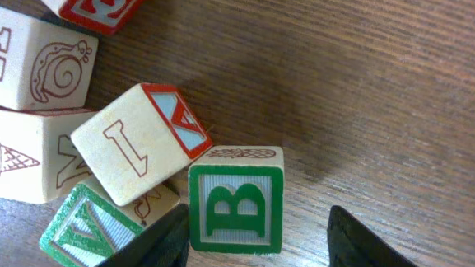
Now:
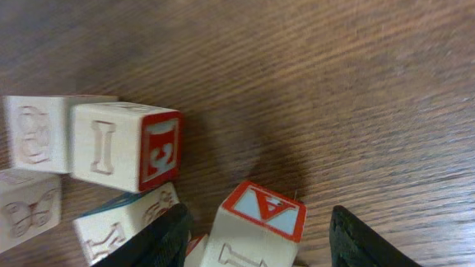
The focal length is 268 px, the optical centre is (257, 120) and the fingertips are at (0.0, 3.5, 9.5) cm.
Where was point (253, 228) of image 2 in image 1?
[158, 123]
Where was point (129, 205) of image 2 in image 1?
[38, 21]
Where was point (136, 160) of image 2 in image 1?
out of view
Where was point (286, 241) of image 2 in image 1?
[181, 151]
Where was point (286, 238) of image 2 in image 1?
[183, 150]
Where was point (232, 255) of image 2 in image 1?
[120, 135]
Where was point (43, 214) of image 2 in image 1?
out of view
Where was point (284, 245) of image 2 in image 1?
[176, 154]
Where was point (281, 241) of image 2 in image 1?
[176, 149]
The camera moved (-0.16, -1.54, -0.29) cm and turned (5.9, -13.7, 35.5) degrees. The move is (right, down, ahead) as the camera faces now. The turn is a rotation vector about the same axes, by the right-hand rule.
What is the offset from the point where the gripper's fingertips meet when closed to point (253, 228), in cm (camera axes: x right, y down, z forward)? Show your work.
In image 1: (158, 123)
Lens distortion: small
Without the rotation = (158, 123) rotated by (-5.9, 13.7, -35.5) degrees = (249, 185)
Shift in y = 185 - 228 = -43 px
Pixels from centre = 185 - 120 = 65 px
Depth = (focal length × move down - pixels from centre × move ahead) / shift = (268 × (-1.54) - 65 × (-0.29)) / (-43) = (-412.72 - (-18.85)) / (-43) = -393.87 / (-43) = 9.2 cm
Right of the camera = (x - centre x) × depth / focal length = (253 - 257) × 9.2 / 268 = -0.1 cm
Down from the camera = (y - centre y) × depth / focal length = (228 - 120) × 9.2 / 268 = 3.7 cm
From the fingertips = (right, down, depth) - fingertips = (-0.1, 3.7, 9.2) - (0.0, 3.5, 9.5) = (-0.1, 0.2, -0.3) cm
Would the fingertips close on that exact spot? yes
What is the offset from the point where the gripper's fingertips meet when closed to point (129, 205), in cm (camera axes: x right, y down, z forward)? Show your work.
In image 1: (38, 21)
Lens distortion: small
Without the rotation = (38, 21) rotated by (-5.9, 13.7, -35.5) degrees = (122, 166)
Shift in y = 166 - 205 = -39 px
Pixels from centre = 166 - 120 = 46 px
Depth = (focal length × move down - pixels from centre × move ahead) / shift = (268 × (-1.54) - 46 × (-0.29)) / (-39) = (-412.72 - (-13.34)) / (-39) = -399.38 / (-39) = 10.2 cm
Right of the camera = (x - centre x) × depth / focal length = (129 - 257) × 10.2 / 268 = -4.9 cm
Down from the camera = (y - centre y) × depth / focal length = (205 - 120) × 10.2 / 268 = 3.2 cm
From the fingertips = (right, down, depth) - fingertips = (-4.9, 3.2, 10.2) - (0.0, 3.5, 9.5) = (-4.9, -0.3, 0.7) cm
Would the fingertips close on that exact spot? maybe
